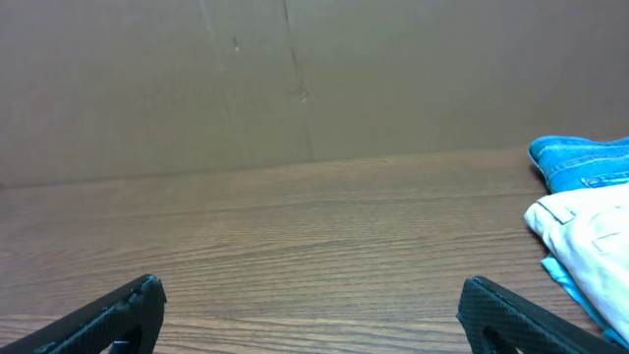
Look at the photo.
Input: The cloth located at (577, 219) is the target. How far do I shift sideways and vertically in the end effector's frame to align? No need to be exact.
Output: It's 0.25 m right and 0.09 m down in the gripper's frame.
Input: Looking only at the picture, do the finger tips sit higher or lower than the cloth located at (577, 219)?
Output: In the picture, the finger tips appear lower than the cloth located at (577, 219).
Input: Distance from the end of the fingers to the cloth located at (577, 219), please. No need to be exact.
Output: Close to 0.32 m.
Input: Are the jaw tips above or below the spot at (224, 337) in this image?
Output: The jaw tips appear above the spot at (224, 337) in the image.
